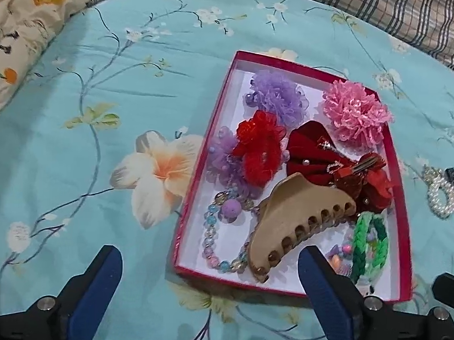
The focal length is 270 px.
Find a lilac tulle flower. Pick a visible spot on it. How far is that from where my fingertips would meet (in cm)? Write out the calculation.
Where the fingertips would meet: pixel (208, 246), depth ~ 13.1 cm
Lilac tulle flower: pixel (276, 96), depth ~ 27.0 cm
Forward = object depth - fingertip depth = 27.0 - 13.1 = 13.9 cm
Right of the fingertips ~ 7.3 cm
Down from the fingertips ~ -12.2 cm
Straight-line distance = sqrt(forward**2 + right**2 + down**2) = sqrt(13.9**2 + 7.3**2 + (-12.2)**2) = 19.9 cm
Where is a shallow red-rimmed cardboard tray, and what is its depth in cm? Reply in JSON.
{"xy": [400, 197], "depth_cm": 22.3}
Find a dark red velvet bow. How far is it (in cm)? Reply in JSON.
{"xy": [312, 154], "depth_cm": 25.2}
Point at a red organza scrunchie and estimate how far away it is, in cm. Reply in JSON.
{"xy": [259, 146], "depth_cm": 21.0}
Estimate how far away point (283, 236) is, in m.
0.192
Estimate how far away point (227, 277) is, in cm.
19.8
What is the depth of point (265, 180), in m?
0.211
